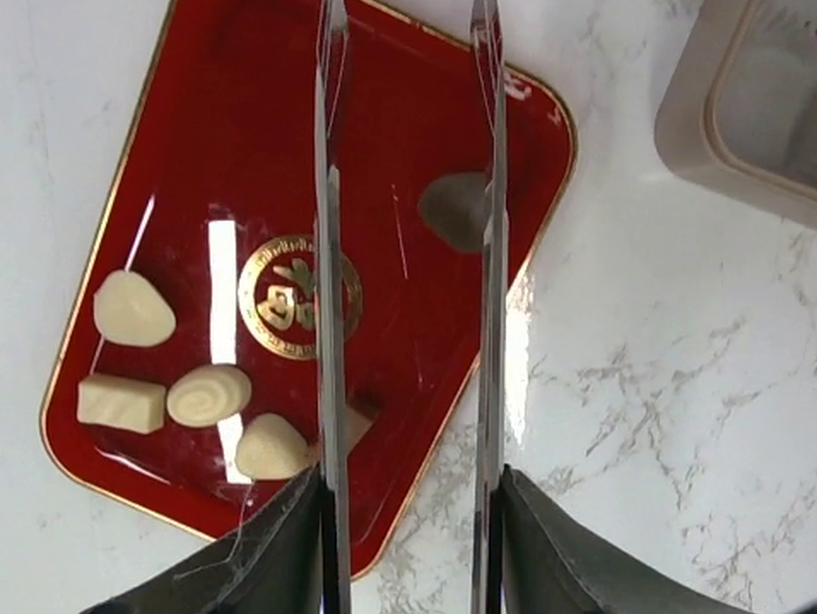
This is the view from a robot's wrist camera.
Compute the lateral displacement of the red tray seen at column 219, row 147 from the center of the fingertips. Use cm. Number only. Use signs: + is right. -8.1
Quick one: depth of the red tray seen at column 219, row 147, in cm? Number only. 28.2
